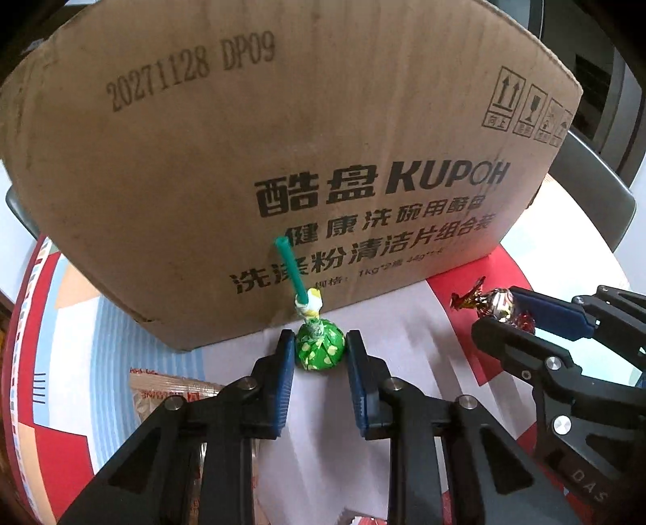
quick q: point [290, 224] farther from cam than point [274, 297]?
No
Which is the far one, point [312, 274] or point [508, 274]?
My answer is point [508, 274].
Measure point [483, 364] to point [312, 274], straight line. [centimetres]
Straight line: 11.7 centimetres.
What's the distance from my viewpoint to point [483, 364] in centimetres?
It's 11.9 centimetres away.
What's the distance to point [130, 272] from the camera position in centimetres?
6.2 centimetres, roughly.
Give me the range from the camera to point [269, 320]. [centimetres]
12.0 centimetres.
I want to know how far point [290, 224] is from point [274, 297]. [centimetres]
approx 4.2 centimetres
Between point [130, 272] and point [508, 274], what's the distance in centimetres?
Around 23.1 centimetres.
